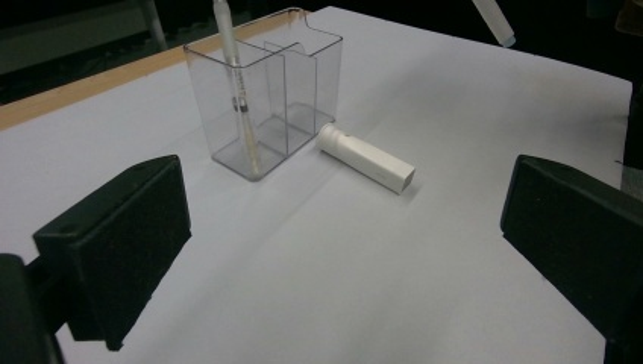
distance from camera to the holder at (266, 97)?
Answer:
About 24.1 cm.
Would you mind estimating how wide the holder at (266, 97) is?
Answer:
Something like 13.0 cm.
